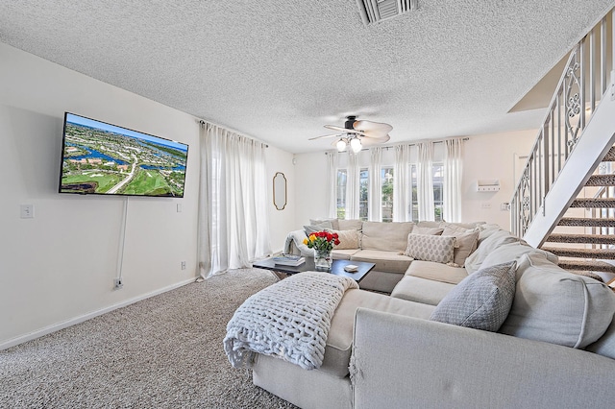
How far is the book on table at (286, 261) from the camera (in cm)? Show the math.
Endpoints: (272, 259), (304, 262)
Actual span ≈ 38.2 cm
Span in pixels = √((304 − 272)² + (262 − 259)²) = 32 px
Focal length ≈ 260 px
Distance = focal length × actual span ÷ span in pixels = 260 × 38.2 ÷ 32 = 310.4 cm
